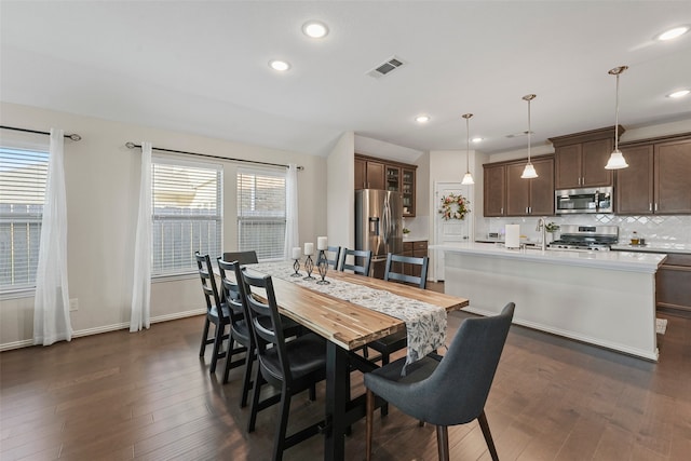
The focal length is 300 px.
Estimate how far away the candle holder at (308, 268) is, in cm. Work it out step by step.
Edges: (309, 254), (309, 279)
Physical size ≈ 21.7 cm
Apparent size = 279 − 254 = 25 px
Distance = focal length × physical size / apparent size = 300 × 21.7 / 25 = 260.4 cm
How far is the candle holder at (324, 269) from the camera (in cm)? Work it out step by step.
Edges: (321, 249), (323, 284)
Physical size ≈ 30.5 cm
Apparent size = √((323 − 321)² + (284 − 249)²) = 35 px
Distance = focal length × physical size / apparent size = 300 × 30.5 / 35 = 261.4 cm
